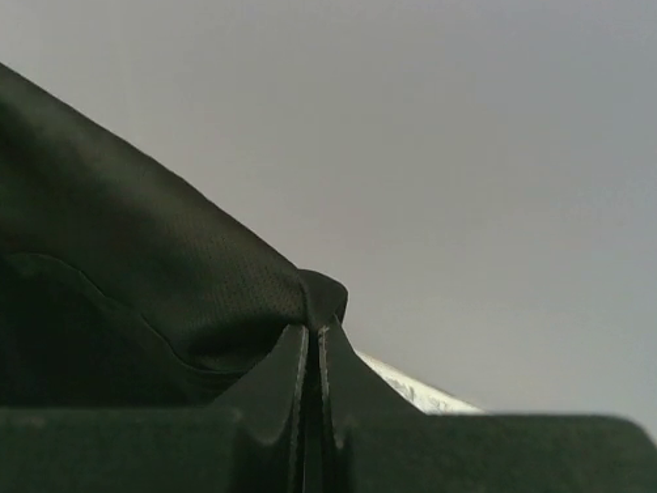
- Checking: how far is point (538, 220) from my camera right now? [metres]
- 0.461 m
- Give an estimate of the distance between point (432, 5) and point (474, 288). [metres]
- 0.290 m
- Say whether point (128, 302) is located less than 0.09 m from the camera that shot this. Reply YES or NO.
- NO
- Depth order question: does point (280, 398) come after point (474, 288) going away from the camera? Reply YES or NO.
- NO
- Estimate how far from the lens point (432, 5) is. [metres]
- 0.378 m
- If I'm looking through this camera, how far away is point (398, 400)? [metres]
- 0.083 m
- Guess how far point (21, 331) is from the lens. [metres]
- 0.207 m
